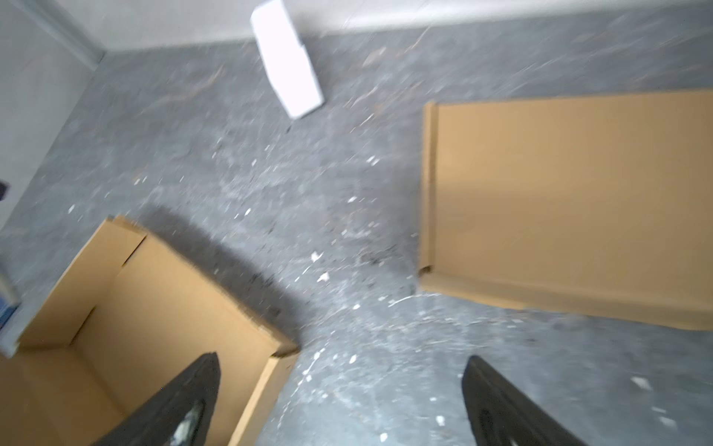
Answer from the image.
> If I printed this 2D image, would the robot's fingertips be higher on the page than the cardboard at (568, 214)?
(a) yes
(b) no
(b) no
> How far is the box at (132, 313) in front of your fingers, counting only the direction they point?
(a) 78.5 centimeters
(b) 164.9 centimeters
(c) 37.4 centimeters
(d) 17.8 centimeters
(d) 17.8 centimeters
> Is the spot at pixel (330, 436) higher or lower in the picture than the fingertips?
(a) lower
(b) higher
(a) lower
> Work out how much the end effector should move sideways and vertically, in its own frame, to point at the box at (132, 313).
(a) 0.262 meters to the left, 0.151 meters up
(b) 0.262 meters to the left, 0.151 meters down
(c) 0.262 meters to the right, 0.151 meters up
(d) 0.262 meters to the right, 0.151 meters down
(b) 0.262 meters to the left, 0.151 meters down
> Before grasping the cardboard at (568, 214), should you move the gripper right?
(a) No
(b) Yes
(b) Yes
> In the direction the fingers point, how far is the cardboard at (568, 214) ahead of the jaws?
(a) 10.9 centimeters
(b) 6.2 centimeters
(a) 10.9 centimeters
